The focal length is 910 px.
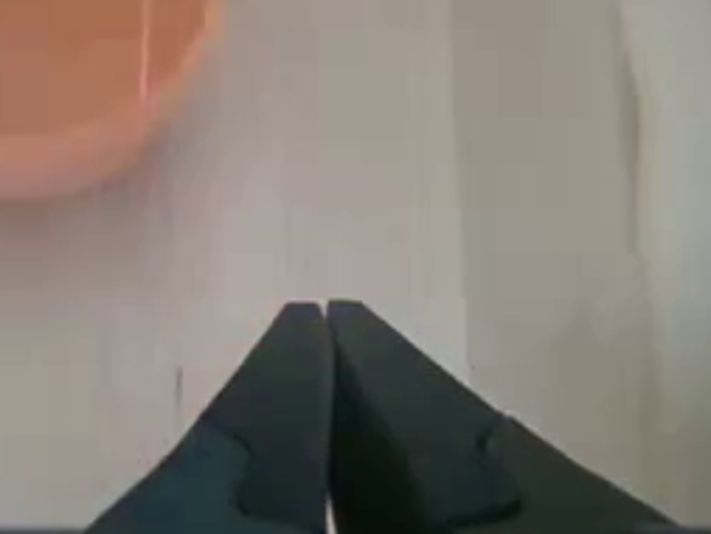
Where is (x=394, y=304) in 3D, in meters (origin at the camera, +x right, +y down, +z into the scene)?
(0.009, 0.010, 0.242)

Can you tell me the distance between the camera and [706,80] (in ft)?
0.890

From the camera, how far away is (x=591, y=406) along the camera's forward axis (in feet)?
0.808

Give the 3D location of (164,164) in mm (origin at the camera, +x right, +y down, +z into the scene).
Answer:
(-51, -27, 238)

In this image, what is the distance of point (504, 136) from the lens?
0.843 feet

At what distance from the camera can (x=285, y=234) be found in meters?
0.241

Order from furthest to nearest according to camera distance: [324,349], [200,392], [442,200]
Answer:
[442,200], [200,392], [324,349]

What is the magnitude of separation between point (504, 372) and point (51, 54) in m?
0.146

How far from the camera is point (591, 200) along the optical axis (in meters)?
0.258

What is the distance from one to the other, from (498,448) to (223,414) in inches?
0.88

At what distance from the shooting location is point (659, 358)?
9.93 inches

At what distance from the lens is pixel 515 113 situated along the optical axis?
259 millimetres

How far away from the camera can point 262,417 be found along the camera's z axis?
3.03 inches

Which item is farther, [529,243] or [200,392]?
[529,243]

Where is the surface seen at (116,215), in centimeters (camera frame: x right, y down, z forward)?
(-6.3, -1.4, 23.3)

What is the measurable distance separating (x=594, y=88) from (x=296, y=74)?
8.4 centimetres

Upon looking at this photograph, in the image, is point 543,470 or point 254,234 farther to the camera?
point 254,234

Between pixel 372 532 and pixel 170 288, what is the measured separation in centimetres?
16.1

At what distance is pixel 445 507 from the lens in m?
0.065

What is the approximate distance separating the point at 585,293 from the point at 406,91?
0.236 feet

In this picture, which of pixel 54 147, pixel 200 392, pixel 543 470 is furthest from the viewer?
pixel 200 392
